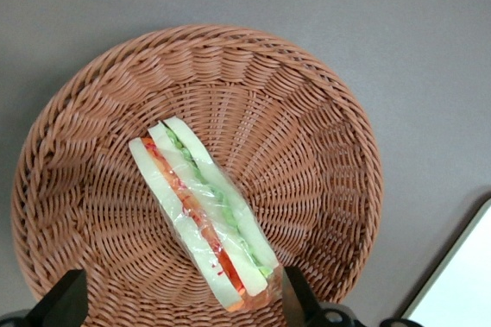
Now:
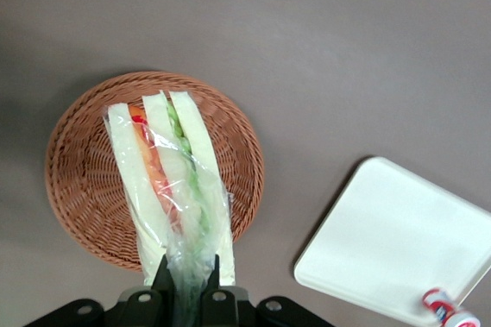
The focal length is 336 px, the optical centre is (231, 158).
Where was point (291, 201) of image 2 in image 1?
[388, 253]
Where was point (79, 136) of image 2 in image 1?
[82, 136]
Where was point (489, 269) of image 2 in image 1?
out of view
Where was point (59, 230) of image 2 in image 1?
[28, 297]
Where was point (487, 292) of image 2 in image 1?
out of view
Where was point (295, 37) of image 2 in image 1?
[429, 6]
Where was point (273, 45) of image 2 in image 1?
[397, 15]
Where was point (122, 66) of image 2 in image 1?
[164, 23]
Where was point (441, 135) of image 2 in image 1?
out of view
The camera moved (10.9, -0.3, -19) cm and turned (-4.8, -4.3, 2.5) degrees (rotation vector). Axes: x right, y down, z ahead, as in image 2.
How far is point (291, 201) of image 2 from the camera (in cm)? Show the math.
Match in image 1: (388, 253)
Lens distortion: small
With the camera's turn undone = (388, 253) rotated by (4.8, 4.3, -2.5) degrees = (420, 219)
Disparity in x = 420 - 291 = 129 px
Pixels from centre = 420 - 231 = 189 px
Depth = (focal length · move right - pixels from centre · move ahead) / disparity = (336 · 10.9 - 189 · (-19)) / 129 = (3662.4 - (-3591)) / 129 = 7253.4 / 129 = 56.2 cm
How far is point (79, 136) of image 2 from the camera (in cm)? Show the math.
Match in image 1: (82, 136)
Lens distortion: small
With the camera's turn undone = (82, 136) rotated by (4.8, 4.3, -2.5) degrees = (109, 114)
Disparity in x = 109 - 79 = 30 px
Pixels from centre = 109 - 231 = -122 px
Depth = (focal length · move right - pixels from centre · move ahead) / disparity = (336 · 10.9 - (-122) · (-19)) / 30 = (3662.4 - 2318) / 30 = 1344.4 / 30 = 44.8 cm
